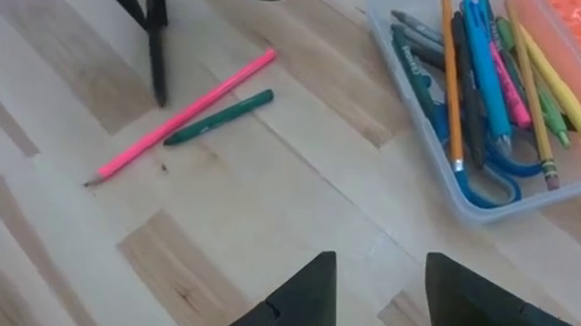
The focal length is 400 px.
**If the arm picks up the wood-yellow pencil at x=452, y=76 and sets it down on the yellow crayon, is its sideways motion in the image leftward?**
No.

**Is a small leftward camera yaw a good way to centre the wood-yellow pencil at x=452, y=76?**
No.

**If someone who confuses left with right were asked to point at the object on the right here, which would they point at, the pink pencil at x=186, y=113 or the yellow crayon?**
The pink pencil.

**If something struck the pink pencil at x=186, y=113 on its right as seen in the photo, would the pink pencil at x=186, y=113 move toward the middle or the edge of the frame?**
The edge.

